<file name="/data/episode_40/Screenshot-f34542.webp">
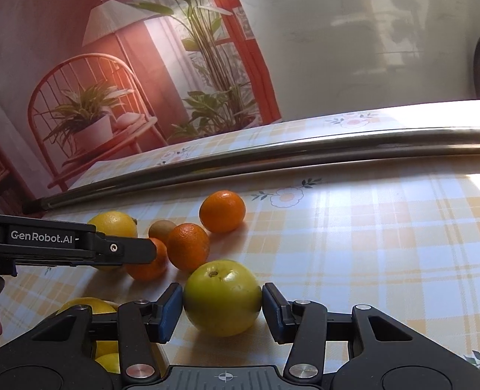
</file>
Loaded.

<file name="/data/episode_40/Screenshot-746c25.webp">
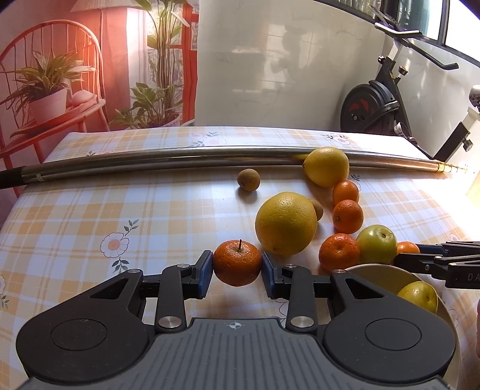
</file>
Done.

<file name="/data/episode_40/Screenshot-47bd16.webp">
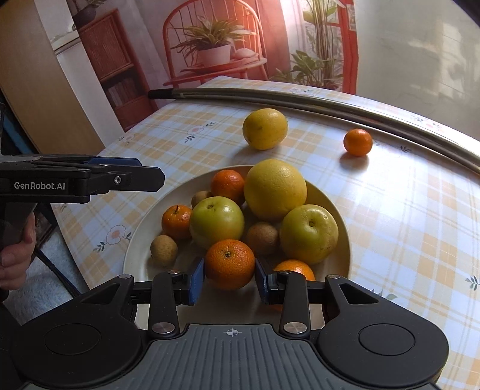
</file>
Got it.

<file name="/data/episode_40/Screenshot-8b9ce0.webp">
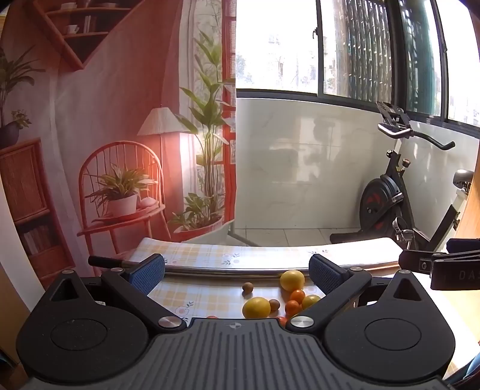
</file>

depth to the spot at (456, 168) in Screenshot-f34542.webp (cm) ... 20.1
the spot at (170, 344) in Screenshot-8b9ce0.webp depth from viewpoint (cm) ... 5.0
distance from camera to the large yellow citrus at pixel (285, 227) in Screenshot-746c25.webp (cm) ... 17.8
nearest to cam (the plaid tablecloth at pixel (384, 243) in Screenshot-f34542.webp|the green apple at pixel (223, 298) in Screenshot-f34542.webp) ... green apple
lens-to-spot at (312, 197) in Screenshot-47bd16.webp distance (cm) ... 19.7
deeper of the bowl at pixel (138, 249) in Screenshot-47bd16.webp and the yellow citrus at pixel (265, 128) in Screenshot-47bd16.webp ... yellow citrus
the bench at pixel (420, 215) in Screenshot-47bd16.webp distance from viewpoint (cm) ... 17.5
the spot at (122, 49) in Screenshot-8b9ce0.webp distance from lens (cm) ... 68.7
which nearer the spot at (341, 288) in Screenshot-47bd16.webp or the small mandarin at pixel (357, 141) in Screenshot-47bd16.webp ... spot at (341, 288) in Screenshot-47bd16.webp
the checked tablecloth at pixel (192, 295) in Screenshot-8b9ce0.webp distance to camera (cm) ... 50.8
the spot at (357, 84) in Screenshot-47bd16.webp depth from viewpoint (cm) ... 94.1
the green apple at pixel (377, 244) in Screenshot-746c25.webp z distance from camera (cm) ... 17.7
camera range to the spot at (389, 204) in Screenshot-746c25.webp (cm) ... 28.1
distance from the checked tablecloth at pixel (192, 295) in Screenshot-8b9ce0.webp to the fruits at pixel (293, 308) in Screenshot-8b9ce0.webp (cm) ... 23.9
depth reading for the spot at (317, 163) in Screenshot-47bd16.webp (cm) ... 26.0
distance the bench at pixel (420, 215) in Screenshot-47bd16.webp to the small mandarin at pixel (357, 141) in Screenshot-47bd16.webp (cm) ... 11.7
